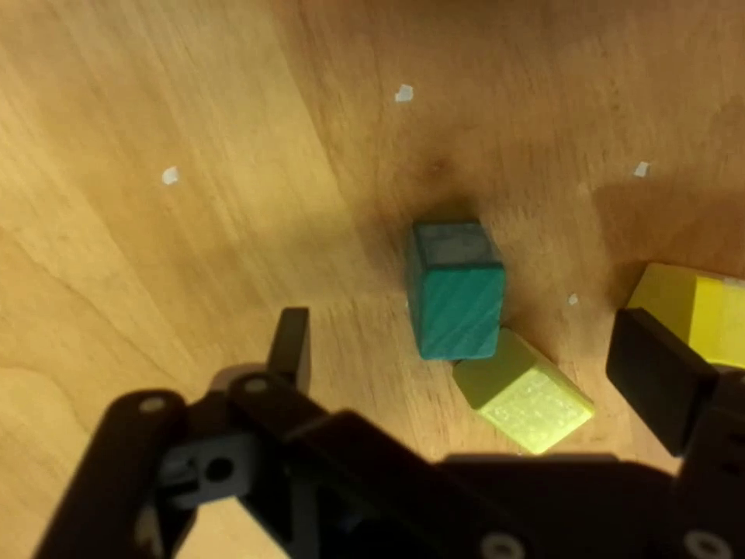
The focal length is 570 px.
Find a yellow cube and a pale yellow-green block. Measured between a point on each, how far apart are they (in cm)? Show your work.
Yellow cube: at (736, 319), depth ≈ 17.4 cm
Pale yellow-green block: at (518, 390), depth ≈ 19.0 cm
Offset in the image plane ≈ 6.7 cm
Depth offset = 19.0 - 17.4 = 1.6 cm
Total distance = sqrt(offset in the image plane^2 + depth offset^2) = sqrt(6.7^2 + 1.6^2) = 6.9 cm
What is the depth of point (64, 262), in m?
0.194
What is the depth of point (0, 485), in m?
0.248
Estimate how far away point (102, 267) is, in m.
0.195
